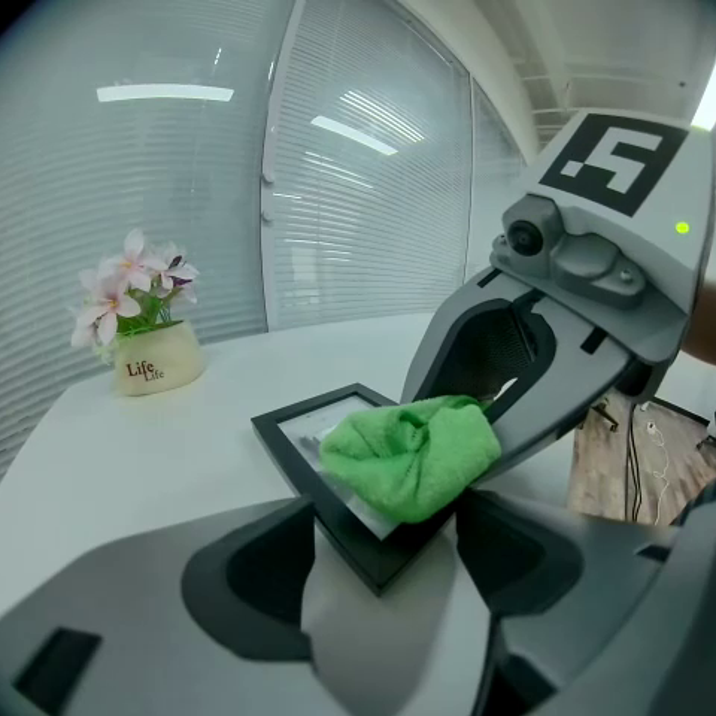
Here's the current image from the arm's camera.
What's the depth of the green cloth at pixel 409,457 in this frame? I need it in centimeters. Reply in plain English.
Looking through the camera, the green cloth at pixel 409,457 is about 8.5 cm away.
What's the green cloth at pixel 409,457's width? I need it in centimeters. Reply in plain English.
A gripper closing on the green cloth at pixel 409,457 needs an opening of about 4.5 cm.
